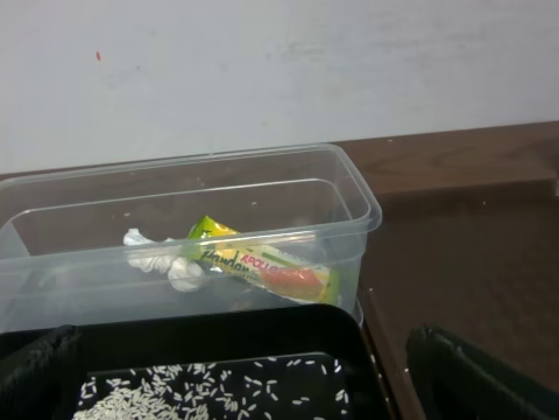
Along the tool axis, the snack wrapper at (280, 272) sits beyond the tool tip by 13.9 cm.
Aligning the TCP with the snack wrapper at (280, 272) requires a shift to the right.
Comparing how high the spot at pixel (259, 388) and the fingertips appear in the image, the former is lower.
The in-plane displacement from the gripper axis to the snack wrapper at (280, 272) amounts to 2.5 cm right and 7.7 cm down.
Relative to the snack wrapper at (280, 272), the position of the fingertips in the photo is lower.
